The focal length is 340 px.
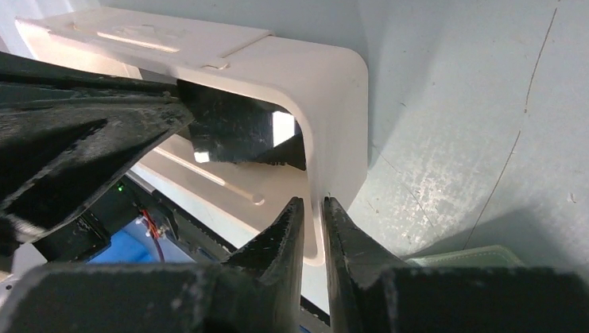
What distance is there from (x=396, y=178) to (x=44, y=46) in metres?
0.26

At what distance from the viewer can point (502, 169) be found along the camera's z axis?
145 mm

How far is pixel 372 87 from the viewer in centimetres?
16.4

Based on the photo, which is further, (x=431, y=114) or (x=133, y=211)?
(x=133, y=211)

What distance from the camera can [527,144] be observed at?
13.2 centimetres

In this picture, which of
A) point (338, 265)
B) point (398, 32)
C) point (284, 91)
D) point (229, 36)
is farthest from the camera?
point (229, 36)

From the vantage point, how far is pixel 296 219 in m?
0.12

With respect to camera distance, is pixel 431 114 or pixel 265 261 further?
pixel 431 114

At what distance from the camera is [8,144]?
130 mm

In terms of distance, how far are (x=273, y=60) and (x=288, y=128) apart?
53 mm

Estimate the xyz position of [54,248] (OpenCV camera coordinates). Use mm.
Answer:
(-303, 103, 447)

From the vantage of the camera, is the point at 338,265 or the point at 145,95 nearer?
the point at 338,265

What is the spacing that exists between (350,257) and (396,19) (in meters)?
0.10

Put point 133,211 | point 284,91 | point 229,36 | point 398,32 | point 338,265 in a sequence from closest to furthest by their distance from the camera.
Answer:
point 338,265, point 284,91, point 398,32, point 229,36, point 133,211

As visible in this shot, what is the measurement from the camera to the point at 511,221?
15.7cm

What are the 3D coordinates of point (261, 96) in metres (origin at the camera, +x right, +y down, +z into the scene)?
(-0.012, -0.025, 0.122)

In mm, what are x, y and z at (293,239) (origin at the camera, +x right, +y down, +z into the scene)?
(0, 21, 98)

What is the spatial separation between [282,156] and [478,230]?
11.6 cm

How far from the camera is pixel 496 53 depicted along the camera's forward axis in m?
0.12

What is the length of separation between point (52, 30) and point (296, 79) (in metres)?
0.18

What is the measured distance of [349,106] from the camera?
143 millimetres

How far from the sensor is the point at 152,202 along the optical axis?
1.654 ft
